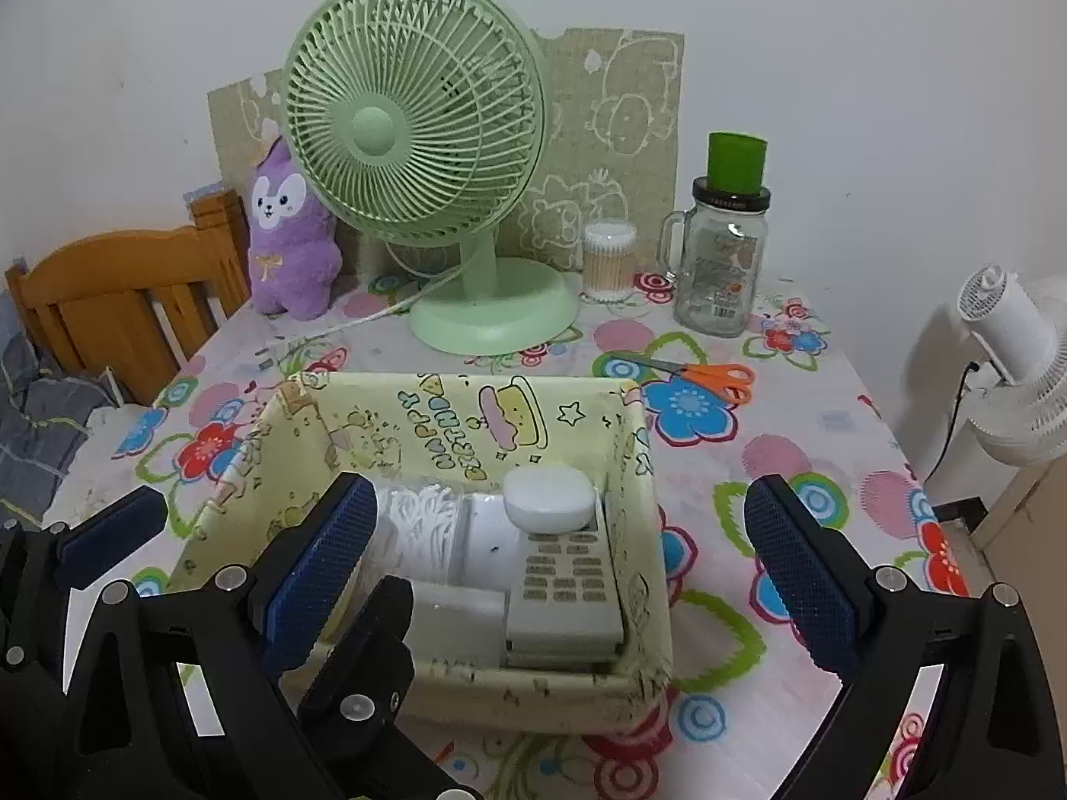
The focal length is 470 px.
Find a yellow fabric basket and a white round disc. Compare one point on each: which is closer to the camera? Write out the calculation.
Yellow fabric basket: pixel (441, 415), depth ≈ 24.6 cm
White round disc: pixel (552, 498), depth ≈ 22.2 cm
Comparison: 22.2 < 24.6
Closer to the camera: white round disc
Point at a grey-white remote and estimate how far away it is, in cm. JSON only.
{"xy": [563, 588], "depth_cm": 18.0}
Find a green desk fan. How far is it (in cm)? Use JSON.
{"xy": [411, 116], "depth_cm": 26.3}
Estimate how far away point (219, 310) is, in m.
0.615
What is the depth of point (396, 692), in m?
0.077
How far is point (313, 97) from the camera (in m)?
0.274
